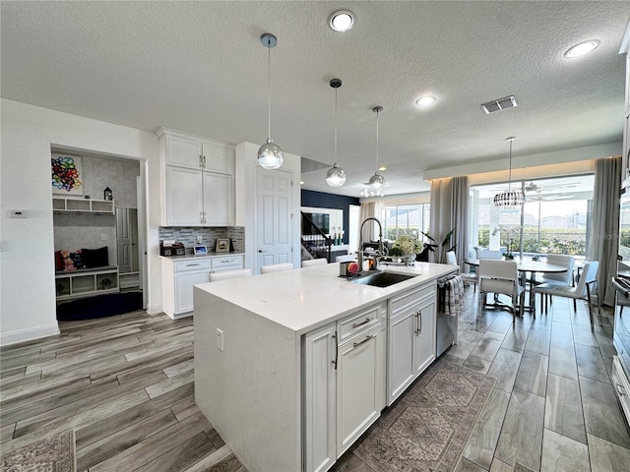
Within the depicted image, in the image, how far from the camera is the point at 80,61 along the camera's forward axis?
84.0 inches

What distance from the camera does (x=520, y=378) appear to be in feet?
7.42

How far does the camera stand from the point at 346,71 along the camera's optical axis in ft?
7.37

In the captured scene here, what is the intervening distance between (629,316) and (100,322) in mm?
5483

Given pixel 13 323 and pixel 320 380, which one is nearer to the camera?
pixel 320 380

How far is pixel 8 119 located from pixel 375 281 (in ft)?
14.5

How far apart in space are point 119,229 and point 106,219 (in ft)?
0.99

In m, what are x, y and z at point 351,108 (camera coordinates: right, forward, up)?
(0.44, 2.97, 1.50)

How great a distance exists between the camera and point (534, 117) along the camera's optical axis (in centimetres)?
319

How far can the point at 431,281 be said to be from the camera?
2.29m

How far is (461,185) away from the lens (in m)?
5.89

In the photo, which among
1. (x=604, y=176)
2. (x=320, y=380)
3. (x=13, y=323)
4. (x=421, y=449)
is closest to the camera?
(x=320, y=380)

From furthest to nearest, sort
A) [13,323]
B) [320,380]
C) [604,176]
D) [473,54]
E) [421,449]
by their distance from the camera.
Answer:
[604,176], [13,323], [473,54], [421,449], [320,380]

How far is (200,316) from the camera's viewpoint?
179 centimetres

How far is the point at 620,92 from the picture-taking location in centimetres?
258

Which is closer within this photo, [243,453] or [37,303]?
[243,453]

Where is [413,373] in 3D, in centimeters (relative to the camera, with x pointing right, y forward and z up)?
(81, 205, -112)

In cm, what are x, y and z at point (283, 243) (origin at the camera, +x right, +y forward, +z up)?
(-60, 475, -14)

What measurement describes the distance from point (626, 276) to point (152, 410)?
3623 millimetres

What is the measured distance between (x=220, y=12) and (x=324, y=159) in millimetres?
3682

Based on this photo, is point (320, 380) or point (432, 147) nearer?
point (320, 380)

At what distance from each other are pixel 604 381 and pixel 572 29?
283 cm

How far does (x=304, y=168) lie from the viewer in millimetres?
5969
